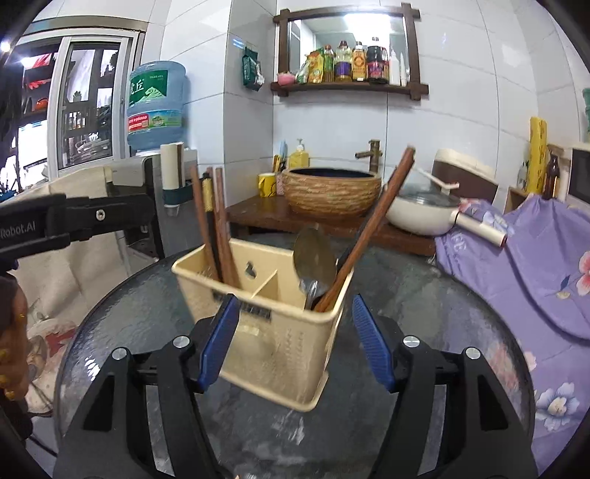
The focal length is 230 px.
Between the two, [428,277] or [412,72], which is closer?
[428,277]

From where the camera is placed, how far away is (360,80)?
0.806 metres

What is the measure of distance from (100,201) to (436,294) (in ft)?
1.644

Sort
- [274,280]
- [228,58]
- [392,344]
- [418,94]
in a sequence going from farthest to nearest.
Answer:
[418,94], [228,58], [274,280], [392,344]

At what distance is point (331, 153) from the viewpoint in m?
1.068

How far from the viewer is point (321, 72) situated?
84.5 cm

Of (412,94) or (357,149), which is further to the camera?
(357,149)

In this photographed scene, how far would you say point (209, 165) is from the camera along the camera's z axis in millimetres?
892

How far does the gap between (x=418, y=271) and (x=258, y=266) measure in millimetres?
406

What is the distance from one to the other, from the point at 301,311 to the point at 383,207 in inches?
3.77

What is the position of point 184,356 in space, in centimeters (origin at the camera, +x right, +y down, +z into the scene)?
(-4.0, 4.3, 6.8)

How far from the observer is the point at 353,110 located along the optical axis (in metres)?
0.946

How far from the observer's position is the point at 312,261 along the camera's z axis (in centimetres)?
16.9

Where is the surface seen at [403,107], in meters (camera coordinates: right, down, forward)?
(0.507, -0.609, 0.846)

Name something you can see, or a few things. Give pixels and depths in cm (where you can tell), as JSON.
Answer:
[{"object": "metal spoon", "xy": [313, 258], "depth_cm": 16.7}, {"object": "purple flowered cloth", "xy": [524, 273]}, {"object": "round dark glass table", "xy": [424, 317]}, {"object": "white lidded pan", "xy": [424, 214], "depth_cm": 58.5}, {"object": "woven basin", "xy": [332, 192], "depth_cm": 70.4}, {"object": "cream plastic utensil holder", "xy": [273, 339], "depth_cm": 15.5}]

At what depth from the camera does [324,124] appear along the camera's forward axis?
1027 mm

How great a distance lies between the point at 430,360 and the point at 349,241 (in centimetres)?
57.0

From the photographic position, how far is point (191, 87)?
2.552 ft
